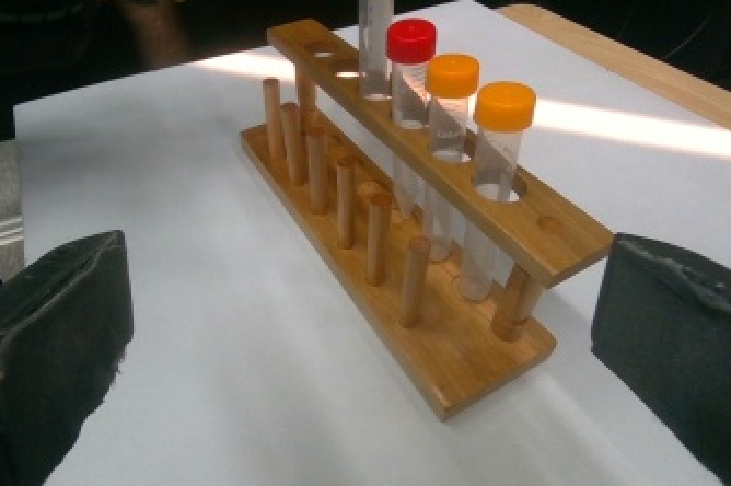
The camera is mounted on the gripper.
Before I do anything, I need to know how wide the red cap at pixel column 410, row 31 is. 1.9 centimeters.
